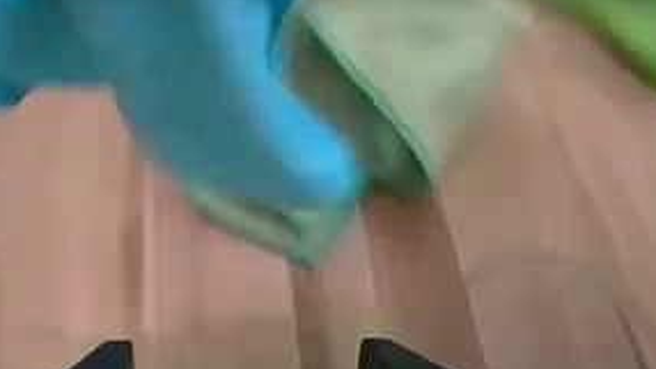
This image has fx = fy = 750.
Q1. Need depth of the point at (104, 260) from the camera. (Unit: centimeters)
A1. It's 44.7 centimeters away.

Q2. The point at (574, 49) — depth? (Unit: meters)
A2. Roughly 0.480 meters from the viewpoint.

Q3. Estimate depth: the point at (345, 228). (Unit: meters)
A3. Roughly 0.431 meters from the viewpoint.

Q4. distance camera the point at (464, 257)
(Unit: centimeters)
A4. Estimated at 40.7 centimeters.

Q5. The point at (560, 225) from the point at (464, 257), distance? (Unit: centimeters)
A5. About 5.0 centimeters apart.

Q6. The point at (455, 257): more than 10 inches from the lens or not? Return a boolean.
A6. true

